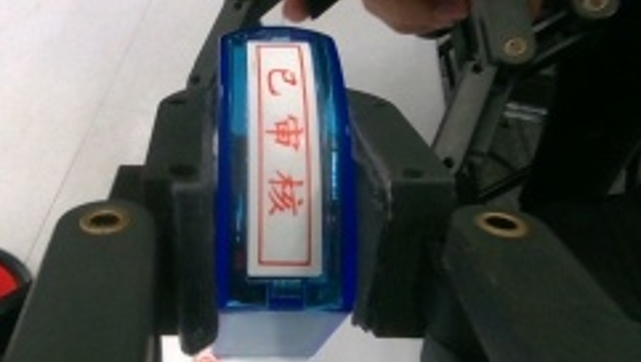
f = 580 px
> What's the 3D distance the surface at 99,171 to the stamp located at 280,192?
around 21.3 cm
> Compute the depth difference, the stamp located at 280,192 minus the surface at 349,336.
around -15.4 cm
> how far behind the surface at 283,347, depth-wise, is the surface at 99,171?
around 16.7 cm
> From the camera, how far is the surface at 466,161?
around 16.0 cm
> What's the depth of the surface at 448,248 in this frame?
around 8.5 cm
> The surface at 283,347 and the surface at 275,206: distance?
around 3.5 cm
